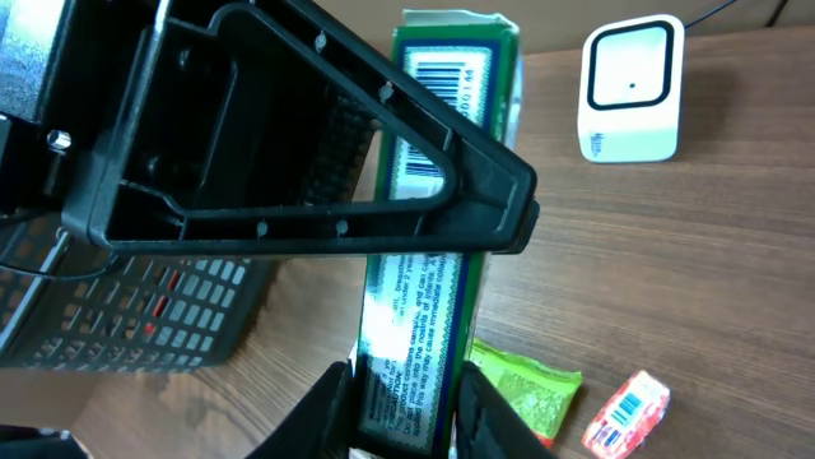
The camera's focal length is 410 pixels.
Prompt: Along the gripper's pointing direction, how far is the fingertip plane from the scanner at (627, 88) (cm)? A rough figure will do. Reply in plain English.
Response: In the gripper's forward direction, the gap from the tips to the scanner at (627, 88) measures 35 centimetres.

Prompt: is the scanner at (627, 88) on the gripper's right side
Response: yes

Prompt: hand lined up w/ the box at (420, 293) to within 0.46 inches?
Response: no

